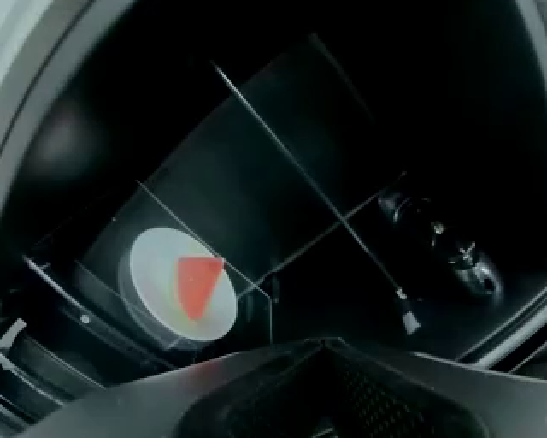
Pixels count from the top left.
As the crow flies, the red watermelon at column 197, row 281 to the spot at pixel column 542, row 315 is 350 mm.
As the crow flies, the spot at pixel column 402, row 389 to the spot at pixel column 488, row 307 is 212 mm.
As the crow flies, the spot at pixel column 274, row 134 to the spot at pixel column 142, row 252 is 256 mm.
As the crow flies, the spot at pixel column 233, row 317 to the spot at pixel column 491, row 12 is 386 mm.
